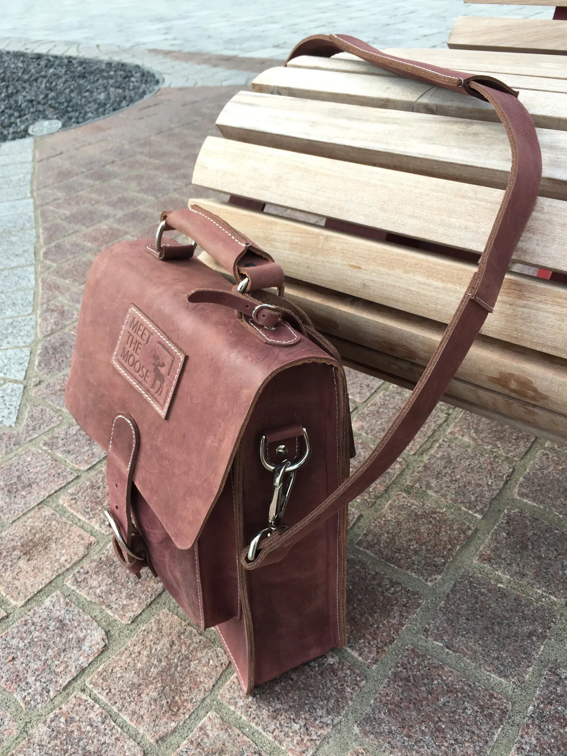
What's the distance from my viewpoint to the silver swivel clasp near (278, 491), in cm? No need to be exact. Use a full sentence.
The silver swivel clasp near (278, 491) has a depth from the camera of 67cm.
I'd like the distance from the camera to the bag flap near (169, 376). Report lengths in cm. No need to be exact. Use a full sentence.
In this image, the depth of the bag flap near (169, 376) is roughly 69cm.
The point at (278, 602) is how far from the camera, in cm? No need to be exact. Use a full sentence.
Seen from the camera, the point at (278, 602) lies at a depth of 73cm.
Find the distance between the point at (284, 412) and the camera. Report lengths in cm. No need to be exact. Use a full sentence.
Relative to the camera, the point at (284, 412) sits at a depth of 66cm.
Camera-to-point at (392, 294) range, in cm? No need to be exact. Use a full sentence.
The range from the camera to the point at (392, 294) is 73cm.
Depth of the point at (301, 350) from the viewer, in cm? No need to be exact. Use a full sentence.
Seen from the camera, the point at (301, 350) lies at a depth of 64cm.
